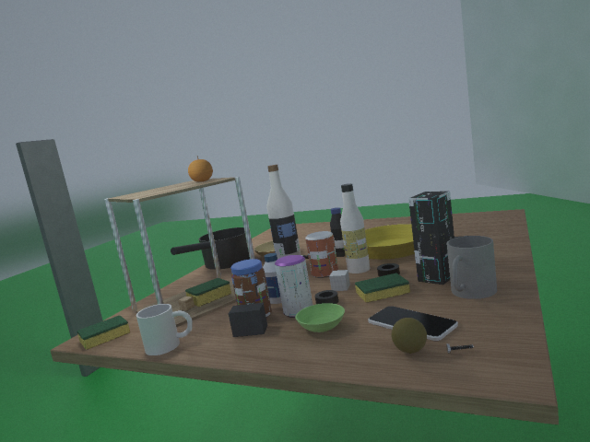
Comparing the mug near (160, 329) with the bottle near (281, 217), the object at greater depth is the bottle.
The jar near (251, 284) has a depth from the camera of 92.4 cm.
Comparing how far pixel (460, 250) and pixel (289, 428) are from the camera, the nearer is pixel (460, 250).
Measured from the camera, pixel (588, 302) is 215.1 cm away.
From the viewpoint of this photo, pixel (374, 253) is 122.0 cm away.
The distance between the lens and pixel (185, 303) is 105.8 cm.
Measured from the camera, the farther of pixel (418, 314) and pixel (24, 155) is pixel (24, 155).
